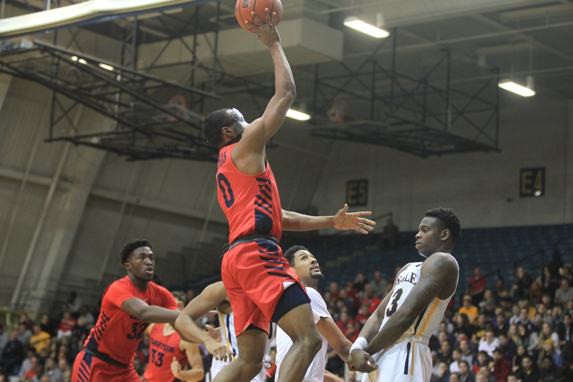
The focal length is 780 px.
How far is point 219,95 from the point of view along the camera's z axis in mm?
23422

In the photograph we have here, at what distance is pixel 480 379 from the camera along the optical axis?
11539mm

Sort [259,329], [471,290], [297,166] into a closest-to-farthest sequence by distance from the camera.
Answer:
[259,329] < [471,290] < [297,166]

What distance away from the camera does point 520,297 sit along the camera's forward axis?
16188mm

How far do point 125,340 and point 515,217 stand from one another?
19.1 meters

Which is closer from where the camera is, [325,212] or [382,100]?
[382,100]

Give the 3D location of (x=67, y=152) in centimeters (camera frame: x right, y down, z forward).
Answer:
(-619, -109, 2214)

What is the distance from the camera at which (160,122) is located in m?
18.2

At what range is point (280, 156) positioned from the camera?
27438mm

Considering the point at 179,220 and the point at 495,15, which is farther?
the point at 179,220

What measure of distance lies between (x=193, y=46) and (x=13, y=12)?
4620 mm

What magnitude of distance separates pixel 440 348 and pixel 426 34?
863 cm

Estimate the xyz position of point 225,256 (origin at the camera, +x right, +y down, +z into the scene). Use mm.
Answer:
(-377, 406, 4875)

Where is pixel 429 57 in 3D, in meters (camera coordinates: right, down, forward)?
(3.86, -3.58, 21.05)

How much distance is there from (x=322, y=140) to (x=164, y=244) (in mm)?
7060

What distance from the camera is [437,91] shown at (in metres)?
20.8

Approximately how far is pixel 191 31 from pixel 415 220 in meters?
10.4

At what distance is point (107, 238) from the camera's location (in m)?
23.9

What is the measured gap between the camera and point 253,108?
24859mm

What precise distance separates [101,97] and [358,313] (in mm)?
7537

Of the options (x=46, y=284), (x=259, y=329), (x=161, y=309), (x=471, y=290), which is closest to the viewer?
(x=259, y=329)

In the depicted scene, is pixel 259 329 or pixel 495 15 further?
pixel 495 15

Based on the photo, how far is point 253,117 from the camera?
24.1 m
